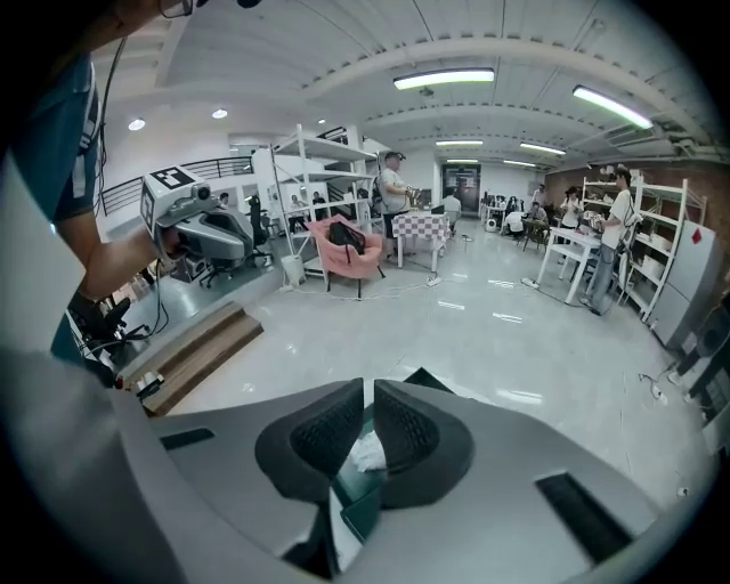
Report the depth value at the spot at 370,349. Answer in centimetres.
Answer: around 179.3 cm
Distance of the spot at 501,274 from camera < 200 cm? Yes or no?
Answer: no
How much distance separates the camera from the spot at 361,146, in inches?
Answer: around 170.9 in
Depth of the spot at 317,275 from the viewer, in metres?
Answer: around 3.478 m
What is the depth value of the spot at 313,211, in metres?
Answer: around 2.692 m
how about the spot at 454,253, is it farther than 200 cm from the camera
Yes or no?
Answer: yes
